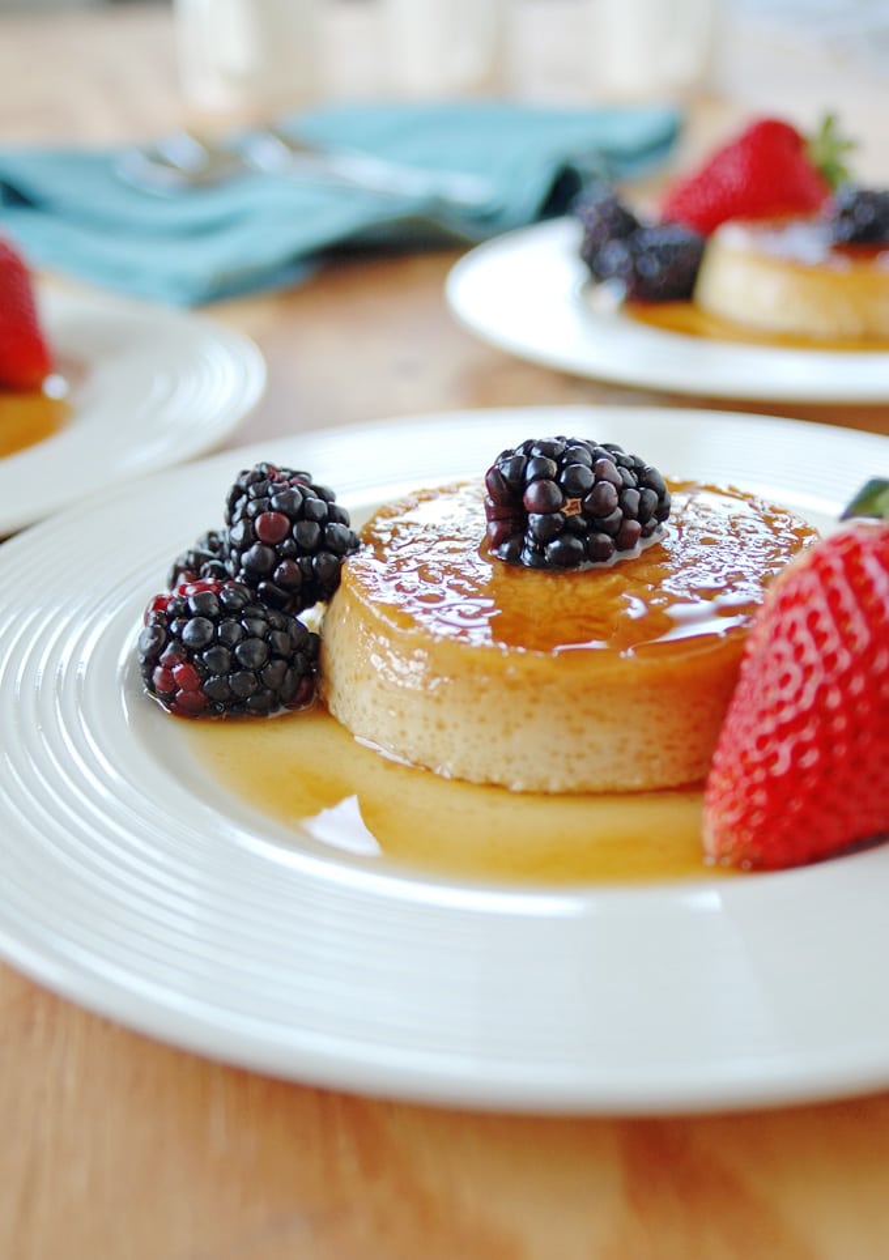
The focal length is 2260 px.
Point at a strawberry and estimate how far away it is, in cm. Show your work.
Position in the image: (758, 177)
Opposite edges: (660, 211), (849, 145)
Size in pixels = √((849 - 660)² + (211 - 145)²) = 200 px
True size ≈ 5.1 cm
Distance = focal length × true size / size in pixels = 2260 × 5.1 / 200 = 57.6 cm
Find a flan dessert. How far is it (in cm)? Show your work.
Position in the image: (551, 645)
Opposite edges: (319, 668), (751, 621)
Size in pixels = √((751 - 319)² + (668 - 621)²) = 435 px
True size ≈ 6.6 cm
Distance = focal length × true size / size in pixels = 2260 × 6.6 / 435 = 34.3 cm
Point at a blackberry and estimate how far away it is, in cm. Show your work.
Position in the image: (571, 503)
Opposite edges: (485, 507), (668, 499)
Size in pixels = √((668 - 485)² + (507 - 499)²) = 183 px
True size ≈ 2.8 cm
Distance = focal length × true size / size in pixels = 2260 × 2.8 / 183 = 34.6 cm
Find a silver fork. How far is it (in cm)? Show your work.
Position in the image: (289, 158)
Opposite edges: (122, 156), (490, 187)
Size in pixels = √((490 - 122)² + (187 - 156)²) = 369 px
True size ≈ 11.5 cm
Distance = focal length × true size / size in pixels = 2260 × 11.5 / 369 = 70.4 cm
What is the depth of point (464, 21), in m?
0.871
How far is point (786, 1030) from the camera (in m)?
0.260
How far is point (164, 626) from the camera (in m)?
0.348
